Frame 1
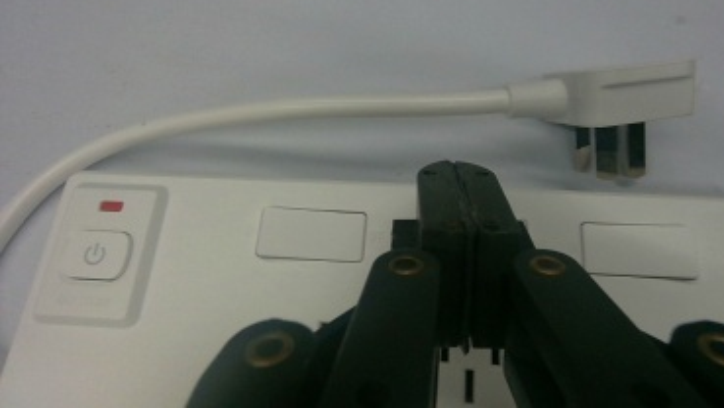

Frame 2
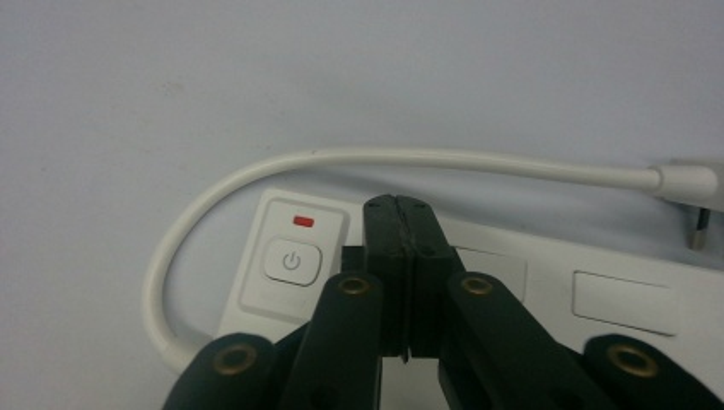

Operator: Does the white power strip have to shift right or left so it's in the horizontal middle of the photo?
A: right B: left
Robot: B
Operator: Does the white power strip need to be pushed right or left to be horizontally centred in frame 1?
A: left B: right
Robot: B
